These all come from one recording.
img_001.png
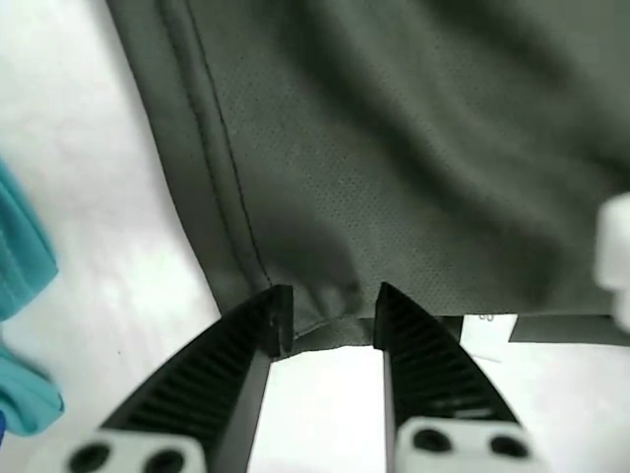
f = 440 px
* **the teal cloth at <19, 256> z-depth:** 14 centimeters
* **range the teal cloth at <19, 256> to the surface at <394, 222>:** 12 centimeters
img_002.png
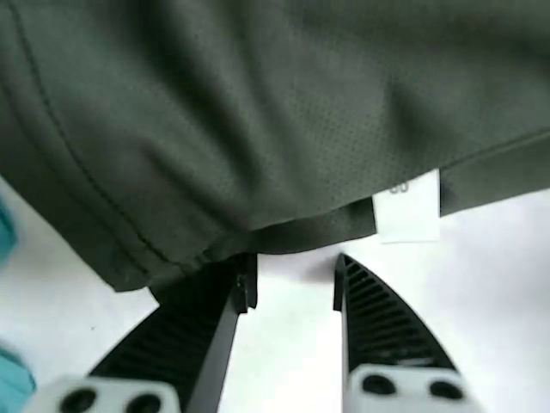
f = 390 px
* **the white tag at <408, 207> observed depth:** 11 centimeters
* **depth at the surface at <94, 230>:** 11 centimeters
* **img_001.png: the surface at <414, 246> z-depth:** 14 centimeters
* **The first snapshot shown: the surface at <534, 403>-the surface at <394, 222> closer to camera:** the surface at <394, 222>
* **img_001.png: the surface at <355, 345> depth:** 16 centimeters
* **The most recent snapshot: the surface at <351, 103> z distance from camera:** 10 centimeters
